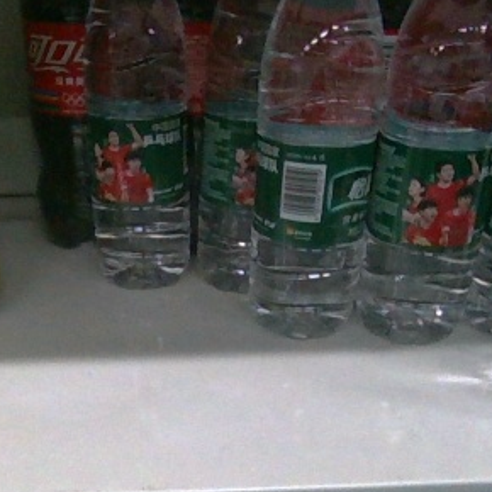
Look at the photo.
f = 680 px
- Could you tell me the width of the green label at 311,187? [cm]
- 5.9 centimeters
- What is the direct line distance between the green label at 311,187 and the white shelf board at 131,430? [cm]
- 15.5 centimeters
